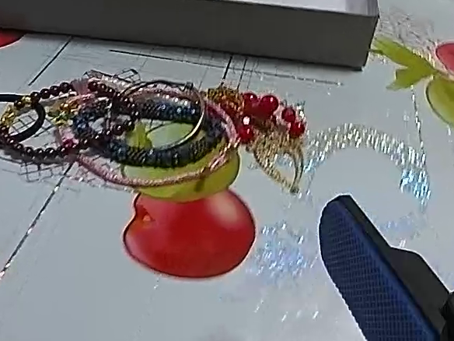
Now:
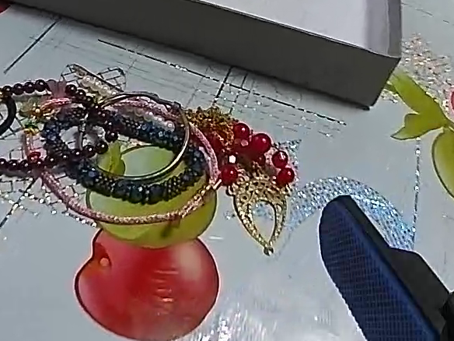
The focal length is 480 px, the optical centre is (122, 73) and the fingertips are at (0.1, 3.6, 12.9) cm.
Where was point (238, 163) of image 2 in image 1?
[252, 124]
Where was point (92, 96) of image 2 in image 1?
[113, 88]
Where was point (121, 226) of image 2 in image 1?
[157, 188]
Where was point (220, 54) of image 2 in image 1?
[220, 45]
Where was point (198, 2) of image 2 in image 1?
out of view
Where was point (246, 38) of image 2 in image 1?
[241, 29]
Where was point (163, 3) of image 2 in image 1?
[165, 5]
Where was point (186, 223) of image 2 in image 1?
[215, 178]
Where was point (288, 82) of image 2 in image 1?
[285, 59]
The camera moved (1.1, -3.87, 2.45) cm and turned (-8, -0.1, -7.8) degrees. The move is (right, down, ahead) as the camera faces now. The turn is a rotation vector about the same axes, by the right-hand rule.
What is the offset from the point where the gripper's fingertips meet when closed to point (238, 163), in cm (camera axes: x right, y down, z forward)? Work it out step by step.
Same point in image 1: (252, 124)
Lens distortion: small
Without the rotation = (252, 124) rotated by (8, 0.1, 7.8) degrees = (248, 74)
Disparity in y = 74 - 163 = -89 px
Pixels from centre = 74 - 73 = 1 px
Depth = (focal length · move down - pixels from centre · move ahead) / disparity = (480 · (-3.87) - 1 · 2.45) / (-89) = (-1857.6 - 2.45) / (-89) = -1860.05 / (-89) = 20.9 cm
Right of the camera ≈ 5.2 cm
Down from the camera ≈ 4.0 cm
Offset = (right, down, depth) - fingertips = (5.2, 4.0, 20.9) - (0.1, 3.6, 12.9) = (5.1, 0.4, 8.0) cm
Between the fingers? no
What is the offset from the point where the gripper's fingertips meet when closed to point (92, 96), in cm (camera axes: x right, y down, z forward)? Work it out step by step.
Same point in image 1: (113, 88)
Lens distortion: small
Without the rotation = (113, 88) rotated by (8, 0.1, 7.8) degrees = (116, 20)
Disparity in y = 20 - 96 = -76 px
Pixels from centre = 20 - 73 = -53 px
Depth = (focal length · move down - pixels from centre · move ahead) / disparity = (480 · (-3.87) - (-53) · 2.45) / (-76) = (-1857.6 - (-129.85)) / (-76) = -1727.75 / (-76) = 22.7 cm
Right of the camera = (x - centre x) · depth / focal length = (92 - 122) · 22.7 / 480 = -1.4 cm
Down from the camera = (y - centre y) · depth / focal length = (96 - 73) · 22.7 / 480 = 1.1 cm
Offset = (right, down, depth) - fingertips = (-1.4, 1.1, 22.7) - (0.1, 3.6, 12.9) = (-1.5, -2.5, 9.8) cm
Between the fingers? no
